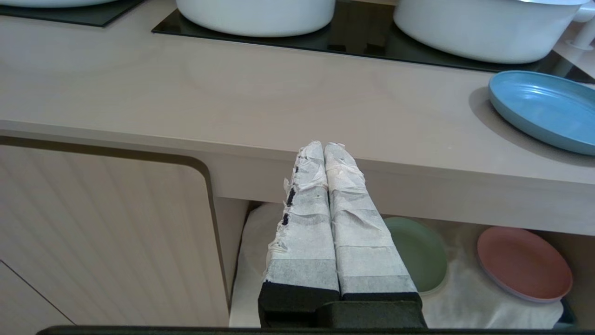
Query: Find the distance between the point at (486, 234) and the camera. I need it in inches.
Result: About 30.4 inches.
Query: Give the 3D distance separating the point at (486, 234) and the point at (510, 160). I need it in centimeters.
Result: About 50.6 centimeters.
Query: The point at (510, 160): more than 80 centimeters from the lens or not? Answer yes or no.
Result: No.
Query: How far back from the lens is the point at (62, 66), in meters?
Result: About 0.405 meters.
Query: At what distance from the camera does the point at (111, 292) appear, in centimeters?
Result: About 57.5 centimeters.
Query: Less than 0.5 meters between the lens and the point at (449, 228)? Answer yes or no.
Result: No.
